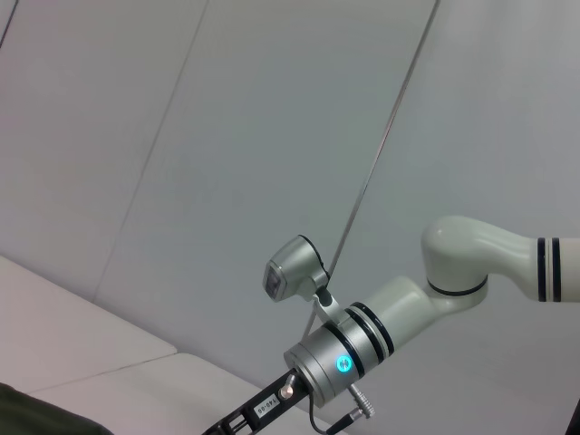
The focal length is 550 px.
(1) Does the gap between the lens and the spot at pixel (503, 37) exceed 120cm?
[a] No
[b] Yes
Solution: [a] No
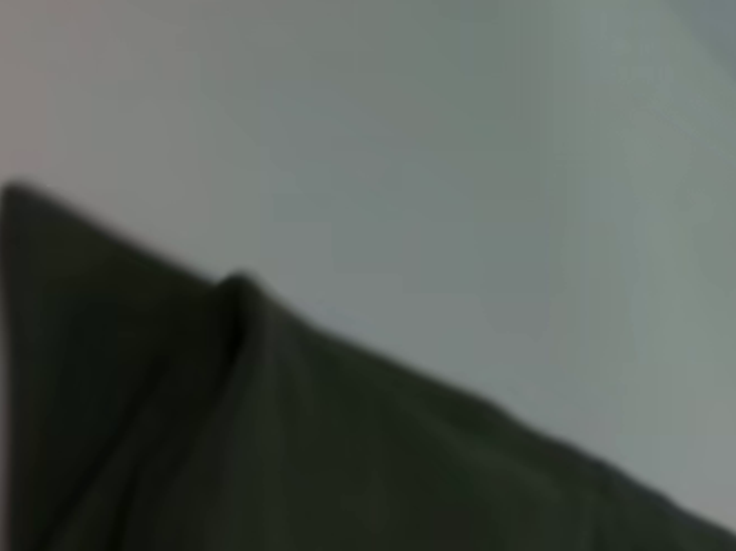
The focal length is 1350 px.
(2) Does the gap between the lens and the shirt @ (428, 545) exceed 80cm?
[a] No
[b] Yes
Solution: [a] No
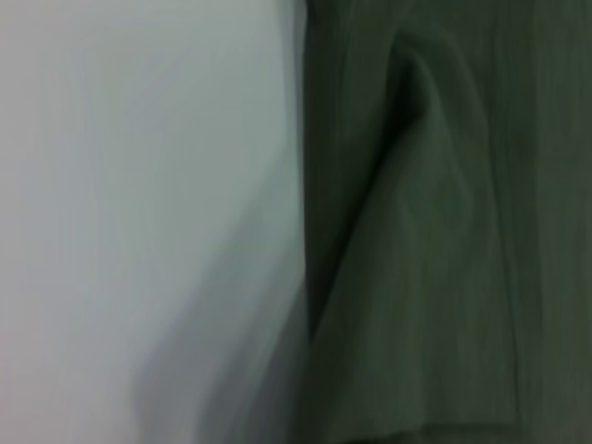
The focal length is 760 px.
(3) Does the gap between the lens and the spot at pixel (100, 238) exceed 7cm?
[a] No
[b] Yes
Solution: [b] Yes
